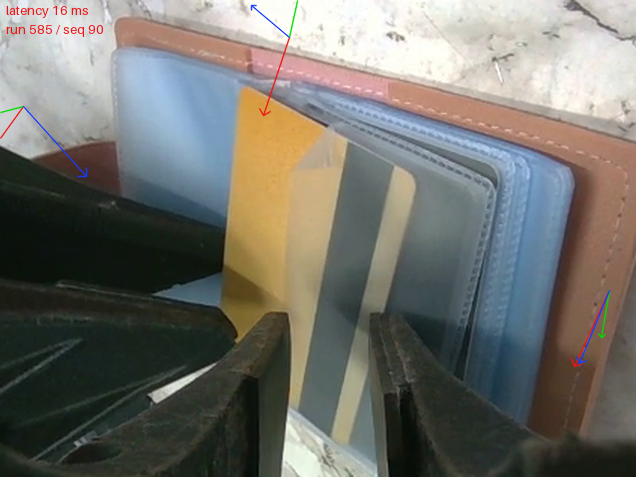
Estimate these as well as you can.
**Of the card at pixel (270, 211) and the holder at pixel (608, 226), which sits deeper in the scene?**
The card.

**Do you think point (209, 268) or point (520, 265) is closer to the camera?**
Point (520, 265).

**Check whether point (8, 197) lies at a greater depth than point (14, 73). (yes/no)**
No.

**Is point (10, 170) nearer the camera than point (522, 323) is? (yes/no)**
No.

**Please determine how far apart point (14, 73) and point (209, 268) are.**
About 14.0cm.

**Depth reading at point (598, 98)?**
About 11.2cm.

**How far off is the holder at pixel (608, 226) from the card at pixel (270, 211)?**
About 8.4cm.

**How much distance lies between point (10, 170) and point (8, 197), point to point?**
About 0.8cm.

